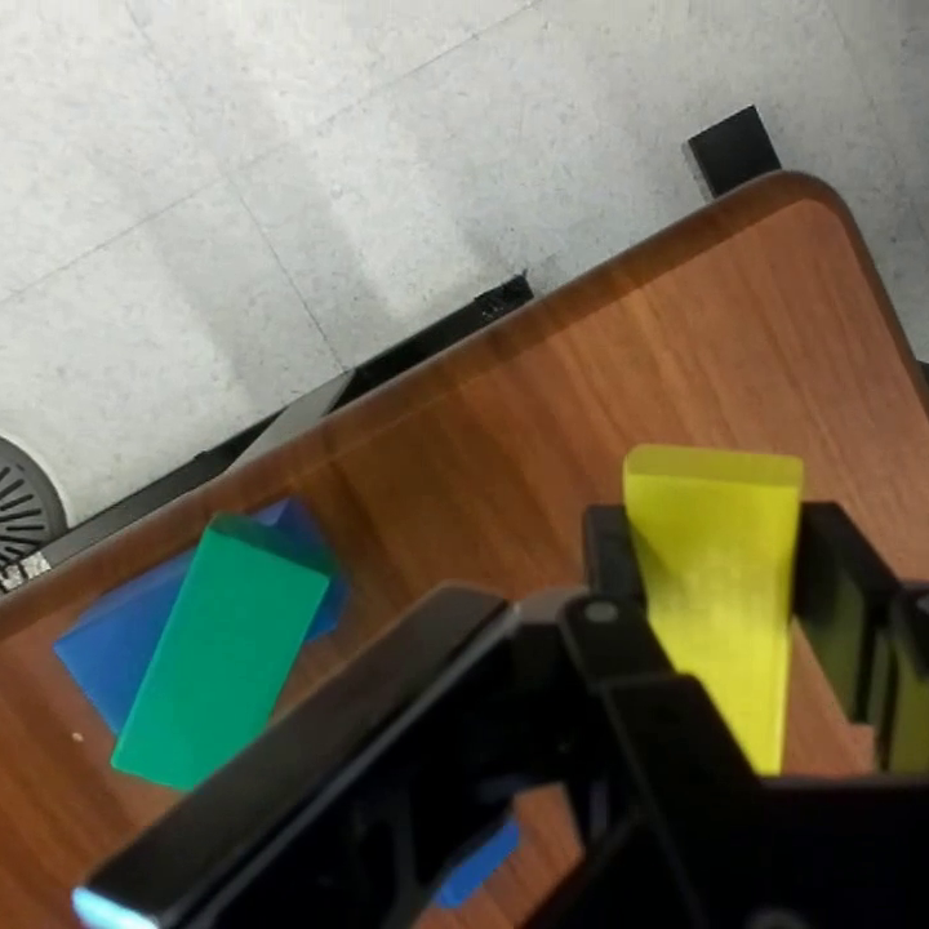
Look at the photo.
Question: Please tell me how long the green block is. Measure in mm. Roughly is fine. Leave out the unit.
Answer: 57

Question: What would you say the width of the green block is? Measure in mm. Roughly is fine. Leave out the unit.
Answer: 26

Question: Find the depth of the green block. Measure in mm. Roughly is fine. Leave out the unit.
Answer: 192

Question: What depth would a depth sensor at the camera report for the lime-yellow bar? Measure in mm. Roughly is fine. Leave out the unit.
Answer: 155

